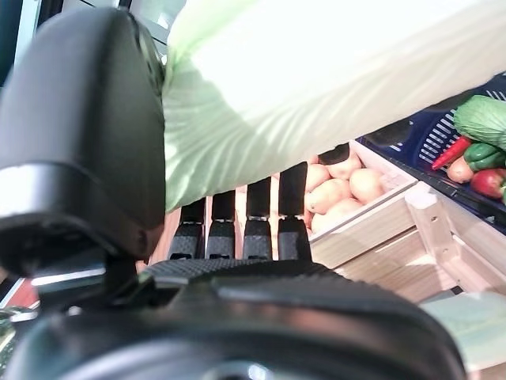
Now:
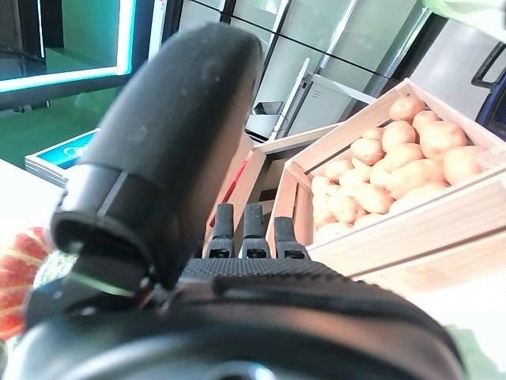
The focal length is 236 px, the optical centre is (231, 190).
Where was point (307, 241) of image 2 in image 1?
hidden
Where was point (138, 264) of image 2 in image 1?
on the gripper
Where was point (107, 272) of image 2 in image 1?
on the gripper
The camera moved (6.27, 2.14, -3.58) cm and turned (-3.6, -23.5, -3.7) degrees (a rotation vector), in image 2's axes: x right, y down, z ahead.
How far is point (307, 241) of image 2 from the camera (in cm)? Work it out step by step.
Same point in image 1: hidden, so can't triangulate
Estimated depth ~ 54.2 cm
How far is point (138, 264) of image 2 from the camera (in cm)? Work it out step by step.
Same point in image 1: it moves with the camera, so can't triangulate
Estimated depth ~ 5.7 cm
